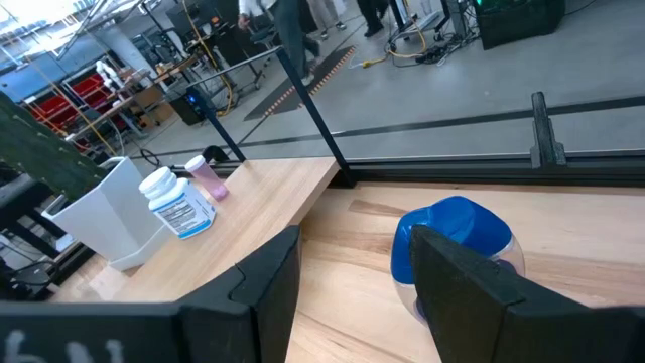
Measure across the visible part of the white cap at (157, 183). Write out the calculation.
Real size: about 3.7 cm
Endpoints: (144, 193), (172, 173)
Apparent size = sqrt((172 - 144)^2 + (193 - 173)^2) = 34 px
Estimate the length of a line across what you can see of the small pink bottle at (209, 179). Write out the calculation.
Real size: about 6.6 cm
Endpoints: (190, 160), (225, 195)
Apparent size = sqrt((225 - 190)^2 + (195 - 160)^2) = 49 px
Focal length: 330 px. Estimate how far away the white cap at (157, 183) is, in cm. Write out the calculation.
Distance from the camera = focal length * real size / apparent size = 330 * 3.7 / 34 = 35.9 cm
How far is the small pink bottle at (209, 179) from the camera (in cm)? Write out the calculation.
Distance from the camera = focal length * real size / apparent size = 330 * 6.6 / 49 = 44.4 cm
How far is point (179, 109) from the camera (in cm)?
472.3
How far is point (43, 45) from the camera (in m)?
3.28
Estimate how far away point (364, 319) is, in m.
0.26
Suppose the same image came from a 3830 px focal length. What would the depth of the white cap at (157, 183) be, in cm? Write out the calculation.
Distance from the camera = focal length * real size / apparent size = 3830 * 3.7 / 34 = 416.8 cm
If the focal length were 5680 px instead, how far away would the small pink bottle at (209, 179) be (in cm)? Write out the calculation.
Distance from the camera = focal length * real size / apparent size = 5680 * 6.6 / 49 = 765.1 cm
